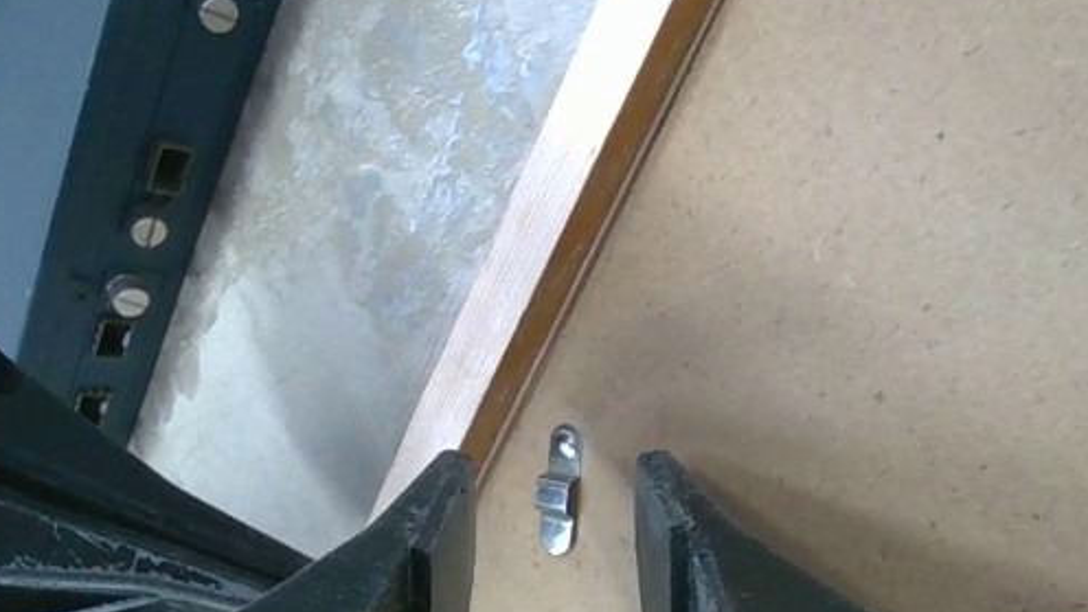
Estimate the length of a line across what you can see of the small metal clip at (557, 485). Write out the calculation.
Physical size ≈ 2.3 cm
Endpoints: (552, 553), (562, 426)
Size in pixels = √((562 - 552)² + (553 - 426)²) = 127 px
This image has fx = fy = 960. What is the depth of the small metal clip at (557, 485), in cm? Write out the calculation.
Depth = focal length × physical size / size in pixels = 960 × 2.3 / 127 = 17.4 cm
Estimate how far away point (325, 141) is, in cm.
24.6
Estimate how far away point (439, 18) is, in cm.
21.3
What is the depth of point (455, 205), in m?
0.208
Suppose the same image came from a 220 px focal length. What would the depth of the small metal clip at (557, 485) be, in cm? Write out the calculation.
Depth = focal length × physical size / size in pixels = 220 × 2.3 / 127 = 4.0 cm
